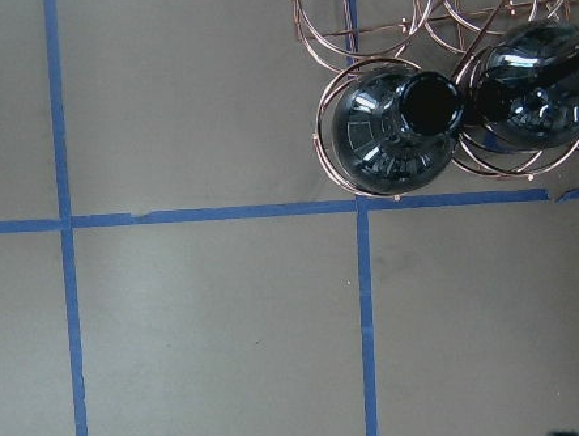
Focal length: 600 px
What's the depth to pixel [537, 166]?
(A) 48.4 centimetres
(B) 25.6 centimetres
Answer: A
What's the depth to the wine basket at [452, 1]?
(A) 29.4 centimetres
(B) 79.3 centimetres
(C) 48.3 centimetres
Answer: C
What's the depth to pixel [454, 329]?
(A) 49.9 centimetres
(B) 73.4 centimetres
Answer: A
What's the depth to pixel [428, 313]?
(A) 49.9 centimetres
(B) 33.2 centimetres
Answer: A
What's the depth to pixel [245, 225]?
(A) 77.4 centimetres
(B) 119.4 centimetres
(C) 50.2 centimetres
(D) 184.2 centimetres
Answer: C
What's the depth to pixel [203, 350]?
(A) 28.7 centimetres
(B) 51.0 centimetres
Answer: B
